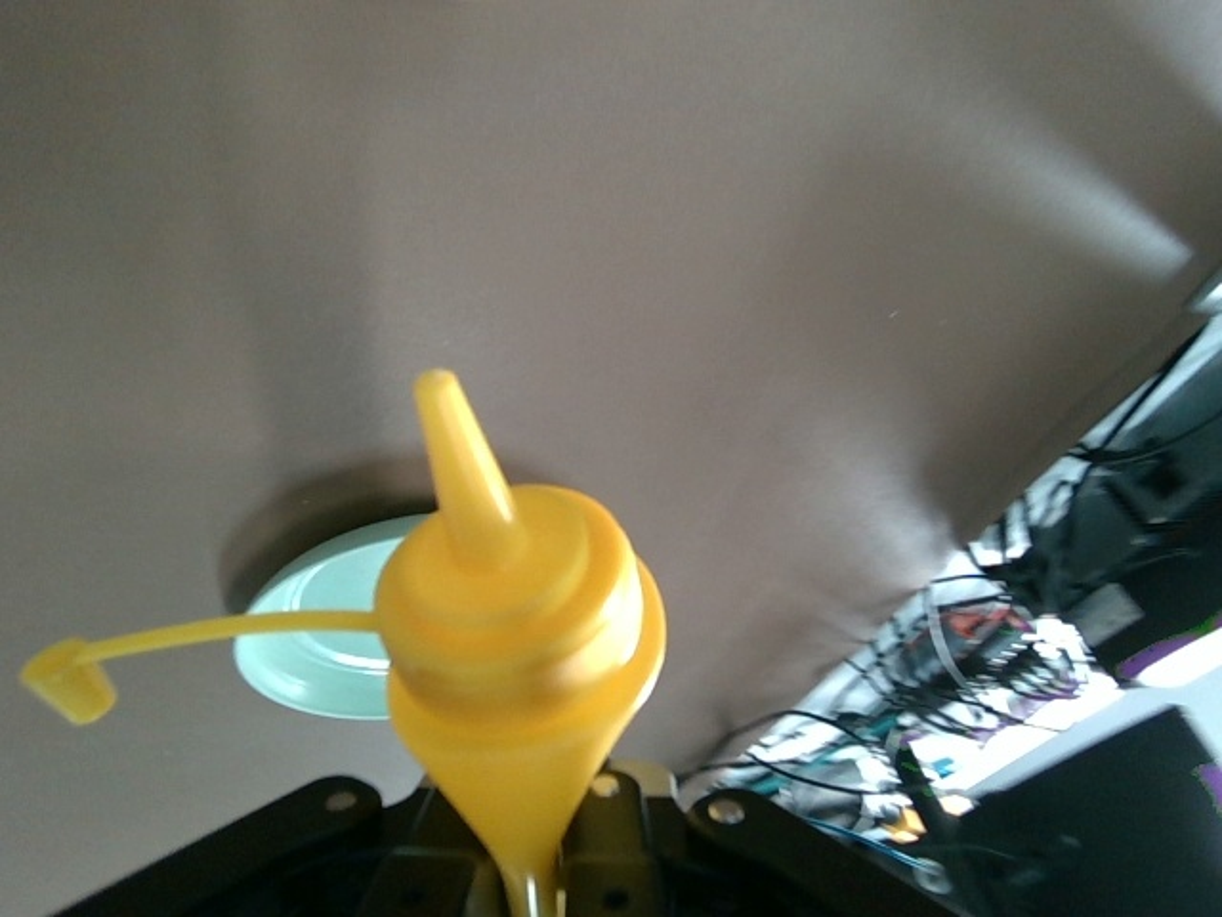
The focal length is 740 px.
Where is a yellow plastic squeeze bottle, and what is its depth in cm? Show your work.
Position in the image: (516, 606)
Endpoints: (378, 623), (655, 677)
Apparent span = √((655 - 378)² + (677 - 623)²) = 282 px
Physical span ≈ 4.2 cm
Depth = focal length · physical span / apparent span = 740 · 4.2 / 282 = 11.0 cm
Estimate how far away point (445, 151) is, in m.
0.24
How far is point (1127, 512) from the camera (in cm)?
53.9
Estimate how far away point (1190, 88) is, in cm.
30.9
